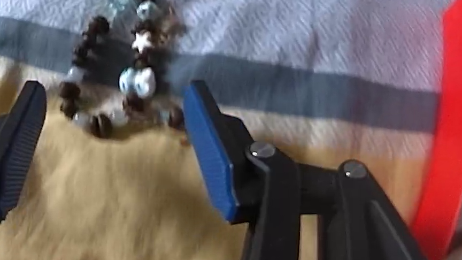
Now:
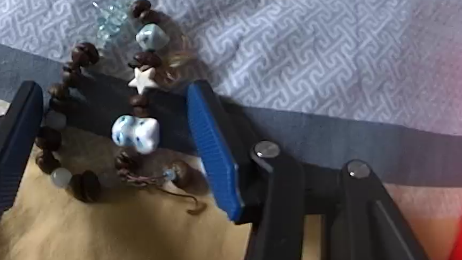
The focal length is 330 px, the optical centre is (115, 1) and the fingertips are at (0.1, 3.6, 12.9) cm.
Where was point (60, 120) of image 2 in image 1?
[79, 76]
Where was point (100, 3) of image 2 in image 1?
out of view
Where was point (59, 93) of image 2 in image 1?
[79, 52]
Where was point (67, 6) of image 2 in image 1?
out of view
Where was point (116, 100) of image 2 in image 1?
[122, 57]
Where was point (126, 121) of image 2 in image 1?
[129, 72]
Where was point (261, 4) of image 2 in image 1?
out of view
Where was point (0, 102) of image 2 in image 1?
[31, 68]
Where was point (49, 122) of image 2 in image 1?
[71, 78]
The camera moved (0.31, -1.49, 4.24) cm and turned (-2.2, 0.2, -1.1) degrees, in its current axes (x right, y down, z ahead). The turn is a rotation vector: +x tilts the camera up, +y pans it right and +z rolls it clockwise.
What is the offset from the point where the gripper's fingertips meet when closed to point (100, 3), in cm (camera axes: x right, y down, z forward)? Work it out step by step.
In image 1: out of view, so can't triangulate
Depth ≈ 14.3 cm
Right of the camera = (x − centre x) × depth ÷ focal length = (100 − 115) × 14.3 ÷ 330 = -0.7 cm
Down from the camera = (y − centre y) × depth ÷ focal length = (3 − 1) × 14.3 ÷ 330 = 0.1 cm
Offset = (right, down, depth) − fingertips = (-0.7, 0.1, 14.3) − (0.1, 3.6, 12.9) = (-0.8, -3.5, 1.4) cm
If I closed now, would that point be between the fingertips? no
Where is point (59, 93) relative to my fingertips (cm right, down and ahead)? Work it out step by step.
In image 1: (79, 52)
Lens distortion: small
Without the rotation = (79, 52) rotated by (2.2, -0.2, 1.1) degrees = (77, 38)
Parallax in y = 38 − 93 = -55 px
Pixels from centre = 38 − 1 = 37 px
Depth = (focal length × move down − pixels from centre × move ahead) ÷ parallax = (330 × (-1.49) − 37 × 4.24) ÷ (-55) = (-491.7 − 156.88) ÷ (-55) = -648.58 ÷ (-55) = 11.8 cm
Right of the camera = (x − centre x) × depth ÷ focal length = (59 − 115) × 11.8 ÷ 330 = -2.0 cm
Down from the camera = (y − centre y) × depth ÷ focal length = (93 − 1) × 11.8 ÷ 330 = 3.3 cm
Offset = (right, down, depth) − fingertips = (-2.0, 3.3, 11.8) − (0.1, 3.6, 12.9) = (-2.1, -0.3, -1.1) cm
If I closed now, would that point be between the fingertips? maybe
